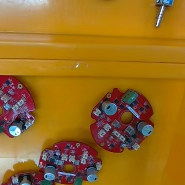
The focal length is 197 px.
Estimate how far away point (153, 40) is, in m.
0.24
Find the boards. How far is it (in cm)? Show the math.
Position in the image: (122, 119)
Opposite edges: (100, 145), (144, 97)
Size in pixels = √((144 − 100)² + (145 − 97)²) = 65 px
Actual size ≈ 9.0 cm
Depth = focal length × actual size / size in pixels = 197 × 9.0 / 65 = 27.3 cm
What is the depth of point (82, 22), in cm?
22.7
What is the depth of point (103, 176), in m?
0.32
